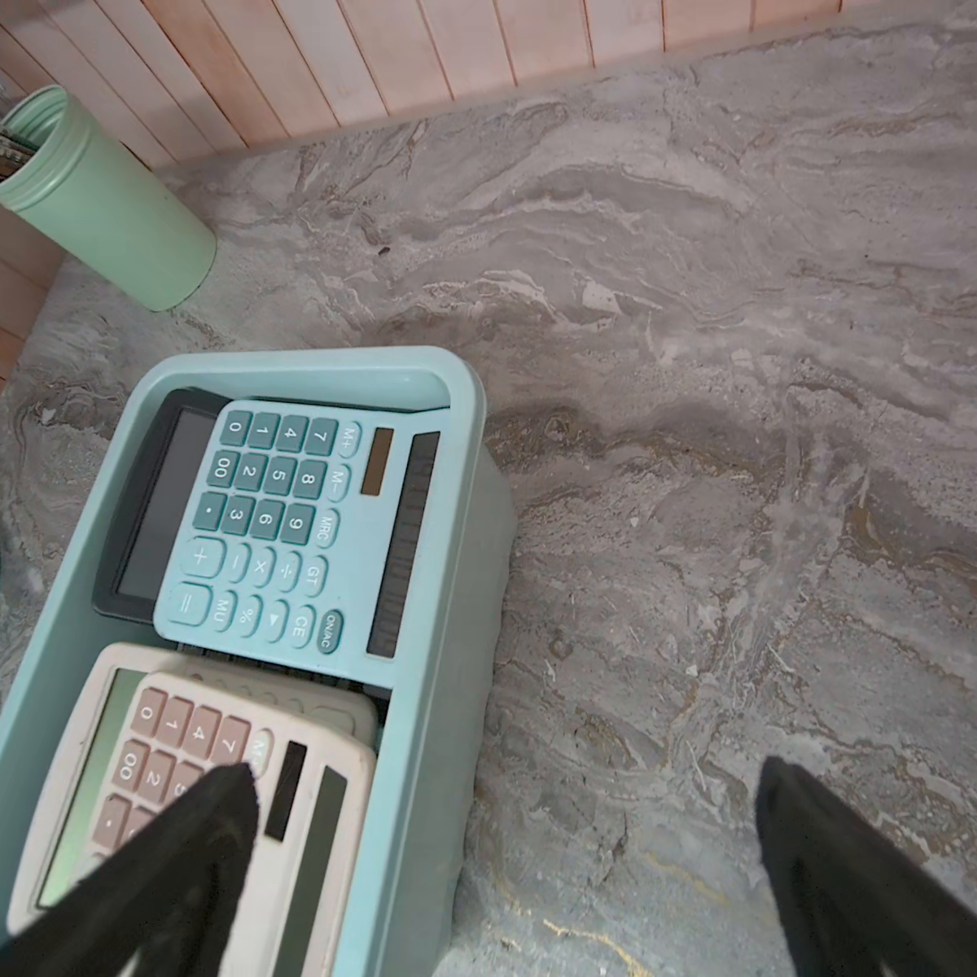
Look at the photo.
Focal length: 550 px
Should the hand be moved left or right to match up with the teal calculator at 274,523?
Left
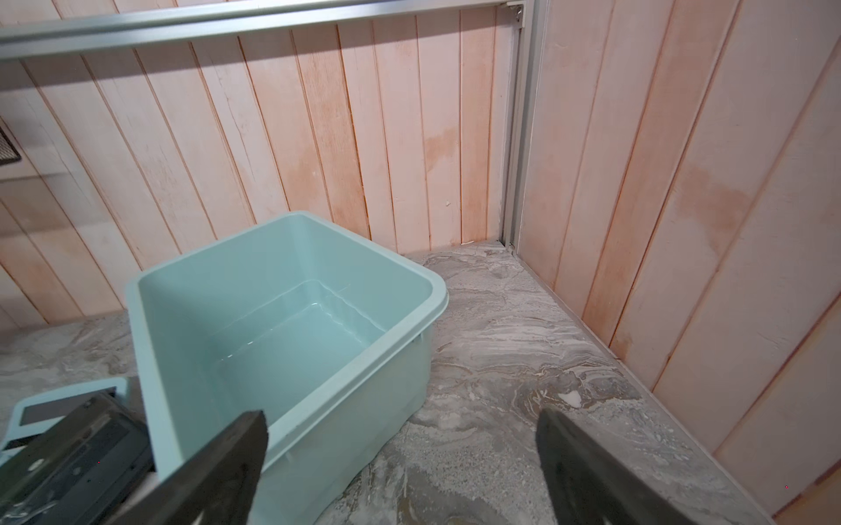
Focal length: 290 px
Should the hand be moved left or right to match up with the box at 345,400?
Left
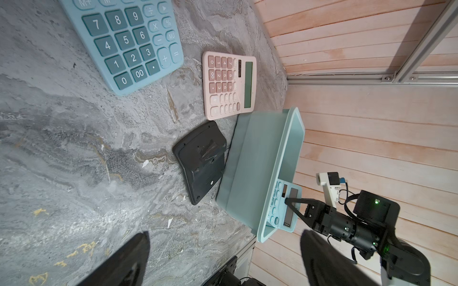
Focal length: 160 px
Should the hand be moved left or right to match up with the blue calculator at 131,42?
Left
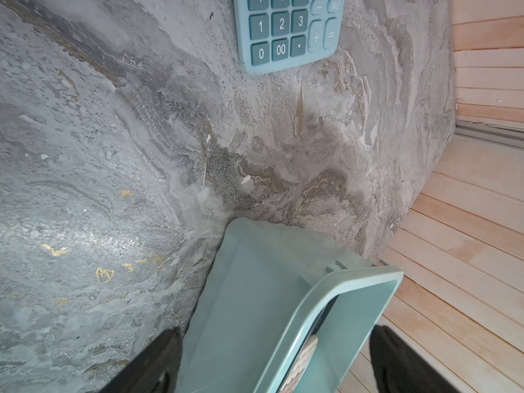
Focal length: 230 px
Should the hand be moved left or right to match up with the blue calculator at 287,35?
Right
